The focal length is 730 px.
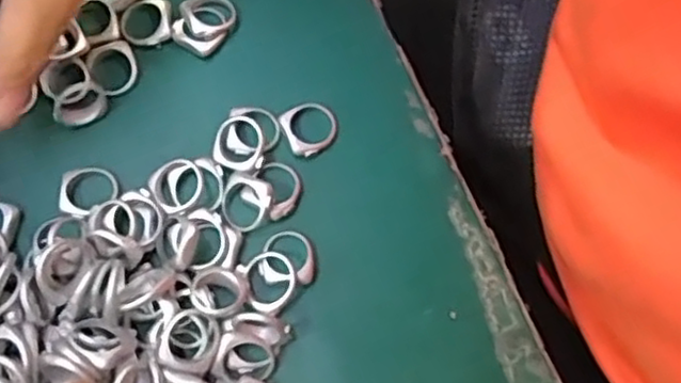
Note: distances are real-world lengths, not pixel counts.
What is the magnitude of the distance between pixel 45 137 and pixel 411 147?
153 millimetres

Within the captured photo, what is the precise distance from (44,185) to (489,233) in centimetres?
18.1

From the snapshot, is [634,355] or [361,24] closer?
[634,355]

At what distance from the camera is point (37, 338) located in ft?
0.845

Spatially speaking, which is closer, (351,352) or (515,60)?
(351,352)

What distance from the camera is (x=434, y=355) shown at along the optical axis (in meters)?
0.278

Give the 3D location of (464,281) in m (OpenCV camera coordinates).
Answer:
(0.048, 0.034, 0.287)

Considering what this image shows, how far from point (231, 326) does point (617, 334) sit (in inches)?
5.41

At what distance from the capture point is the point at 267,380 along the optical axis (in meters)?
0.273

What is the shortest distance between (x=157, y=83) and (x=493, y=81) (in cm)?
17.8

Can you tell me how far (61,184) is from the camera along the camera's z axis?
289 mm

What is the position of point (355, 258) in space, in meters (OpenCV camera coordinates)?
(0.006, 0.026, 0.289)

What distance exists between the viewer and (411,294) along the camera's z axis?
28.5cm

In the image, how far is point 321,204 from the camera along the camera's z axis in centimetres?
29.3

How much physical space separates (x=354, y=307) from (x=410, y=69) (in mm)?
103

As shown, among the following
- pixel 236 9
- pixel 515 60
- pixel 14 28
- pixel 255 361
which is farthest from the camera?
pixel 515 60

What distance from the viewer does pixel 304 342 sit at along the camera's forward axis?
10.96 inches

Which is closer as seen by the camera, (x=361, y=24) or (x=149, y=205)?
(x=149, y=205)

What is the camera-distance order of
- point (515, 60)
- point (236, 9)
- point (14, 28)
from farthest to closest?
point (515, 60) → point (236, 9) → point (14, 28)

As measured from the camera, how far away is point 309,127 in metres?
0.299

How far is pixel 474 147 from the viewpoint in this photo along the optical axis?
1.277 feet

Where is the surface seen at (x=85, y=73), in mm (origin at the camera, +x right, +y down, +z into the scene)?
(-108, -50, 299)
